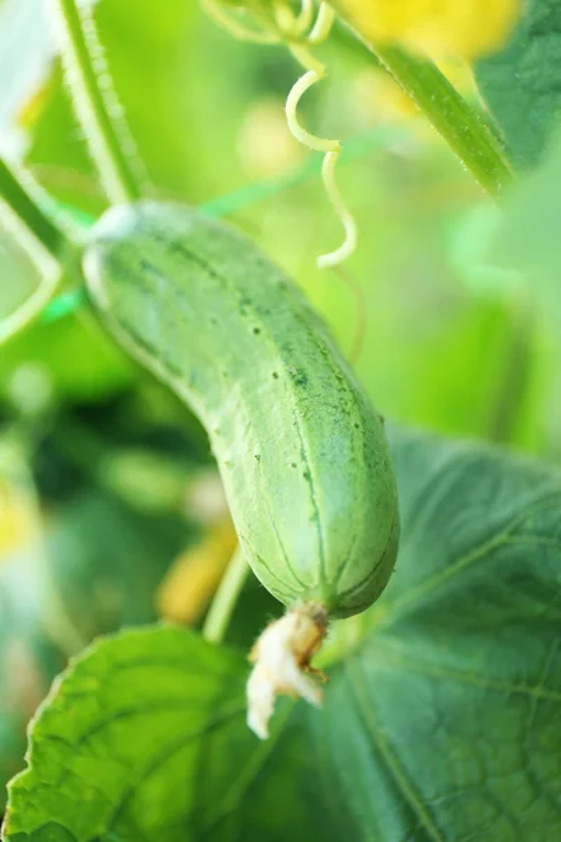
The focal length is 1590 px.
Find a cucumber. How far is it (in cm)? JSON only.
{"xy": [257, 397], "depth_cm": 36.5}
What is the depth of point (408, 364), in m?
0.647
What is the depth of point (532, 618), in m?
0.392
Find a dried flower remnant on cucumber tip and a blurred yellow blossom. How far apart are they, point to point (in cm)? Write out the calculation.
Dried flower remnant on cucumber tip: pixel (286, 664), depth ≈ 32.0 cm
Blurred yellow blossom: pixel (197, 576), depth ≈ 53.8 cm
Gap across the image ≈ 3.0 cm
Depth gap = 53.8 - 32.0 = 21.8 cm
Distance = sqrt(gap across the image^2 + depth gap^2) = sqrt(3.0^2 + 21.8^2) = 22.0 cm
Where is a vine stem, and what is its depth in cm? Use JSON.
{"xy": [226, 598], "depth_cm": 45.5}
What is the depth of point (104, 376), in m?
0.629
